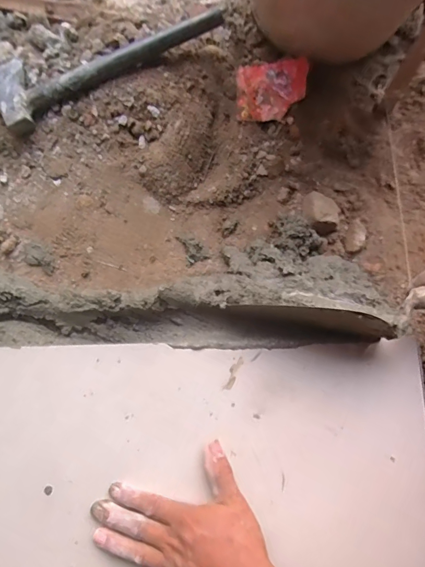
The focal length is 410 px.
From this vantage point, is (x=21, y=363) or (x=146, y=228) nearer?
(x=21, y=363)

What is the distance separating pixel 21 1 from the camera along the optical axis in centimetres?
53.5

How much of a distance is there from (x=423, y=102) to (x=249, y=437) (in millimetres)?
441

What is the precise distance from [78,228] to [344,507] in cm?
40.4

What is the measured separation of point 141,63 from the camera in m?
0.484

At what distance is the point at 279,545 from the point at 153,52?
0.535 meters

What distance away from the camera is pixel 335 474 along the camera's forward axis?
39.1 centimetres

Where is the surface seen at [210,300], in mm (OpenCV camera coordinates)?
(-3, 17, 420)

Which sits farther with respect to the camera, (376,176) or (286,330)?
(376,176)

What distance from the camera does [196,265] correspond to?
47.7 cm

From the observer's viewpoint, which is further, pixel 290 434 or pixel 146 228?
pixel 146 228

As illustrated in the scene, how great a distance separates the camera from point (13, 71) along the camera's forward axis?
485mm

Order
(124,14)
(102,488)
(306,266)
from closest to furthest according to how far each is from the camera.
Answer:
(102,488) → (306,266) → (124,14)

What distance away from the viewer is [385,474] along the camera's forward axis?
1.278 feet

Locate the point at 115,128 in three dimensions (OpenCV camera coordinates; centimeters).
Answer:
(-11.5, -18.3, 48.8)

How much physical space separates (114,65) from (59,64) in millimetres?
80

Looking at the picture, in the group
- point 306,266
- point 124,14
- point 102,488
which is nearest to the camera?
point 102,488

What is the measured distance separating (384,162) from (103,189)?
0.336 m

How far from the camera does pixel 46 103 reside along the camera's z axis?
475 mm

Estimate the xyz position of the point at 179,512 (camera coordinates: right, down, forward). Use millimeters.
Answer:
(-29, 203, 359)

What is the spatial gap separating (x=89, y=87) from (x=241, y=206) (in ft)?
0.733

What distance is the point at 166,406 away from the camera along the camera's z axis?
405 millimetres

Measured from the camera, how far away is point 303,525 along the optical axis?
38.1 centimetres
